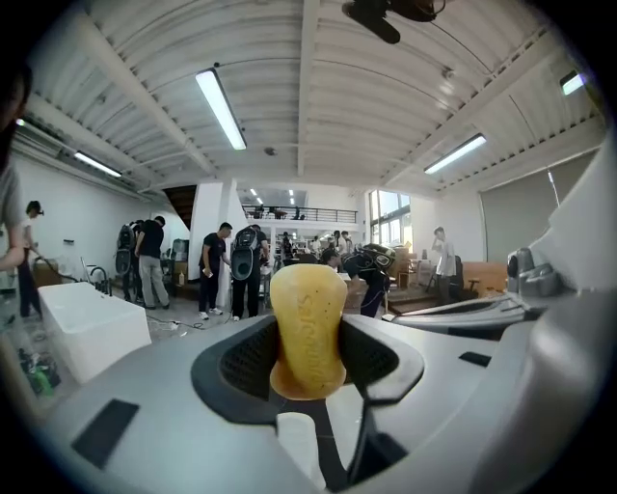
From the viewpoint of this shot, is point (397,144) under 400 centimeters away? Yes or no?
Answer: yes
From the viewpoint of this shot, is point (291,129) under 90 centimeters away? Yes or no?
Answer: no
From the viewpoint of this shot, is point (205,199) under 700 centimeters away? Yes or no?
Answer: yes
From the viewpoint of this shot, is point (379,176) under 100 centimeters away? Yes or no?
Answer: no
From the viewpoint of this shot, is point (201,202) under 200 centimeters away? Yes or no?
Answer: no
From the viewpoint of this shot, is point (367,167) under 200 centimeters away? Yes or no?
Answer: no
